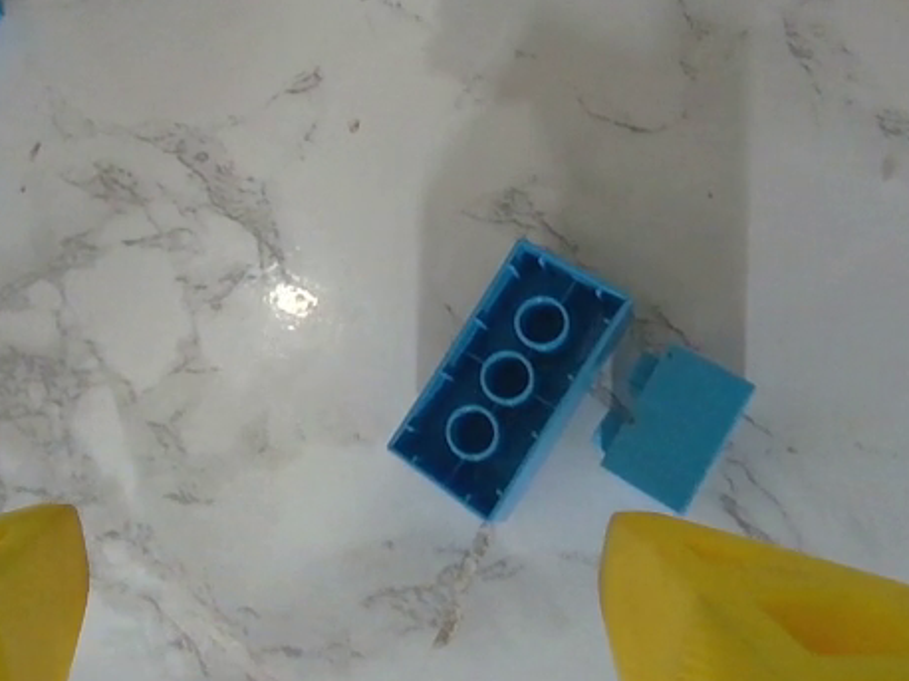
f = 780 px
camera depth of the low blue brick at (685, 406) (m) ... 0.166
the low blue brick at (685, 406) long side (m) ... 0.031
